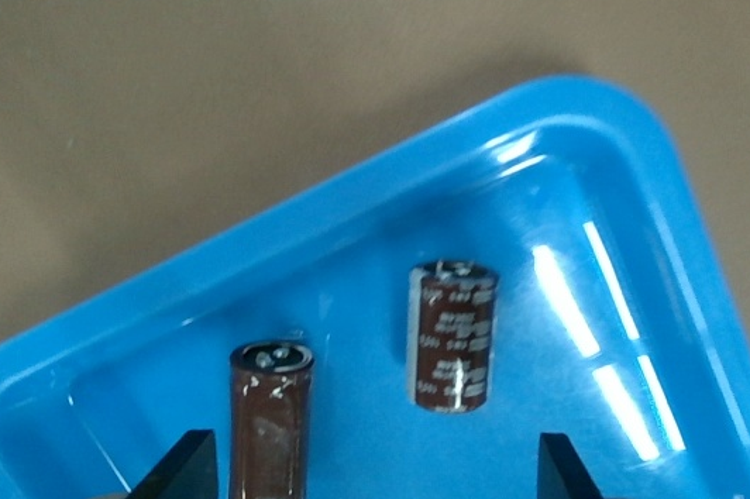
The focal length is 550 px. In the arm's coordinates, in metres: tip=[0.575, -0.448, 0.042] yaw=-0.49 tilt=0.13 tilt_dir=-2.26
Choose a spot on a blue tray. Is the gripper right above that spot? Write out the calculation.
Blue tray: at (379, 214)
Going straight down, the gripper lands at: (388, 391)
Gap right in the picture ≈ 0.001 m
Gap up in the picture ≈ 0.072 m
Picture right, in the arm's axes = (cos(yaw), sin(yaw)) = (cos(-0.49), sin(-0.49)) = (0.882, -0.471)
Picture up, in the arm's axes = (-sin(yaw), cos(yaw)) = (0.471, 0.882)
Move = gap right × picture right + gap up × picture up = 0.001 × (0.882, -0.471) + 0.072 × (0.471, 0.882) = (0.035, 0.063) m
Target = tip + move = (0.575, -0.448) + (0.035, 0.063) = (0.610, -0.385) m
Distance to move = √(0.035² + 0.063²) = 0.072 m
Lined up (within 0.02 m)? 0.072 ≥ 0.02, so no
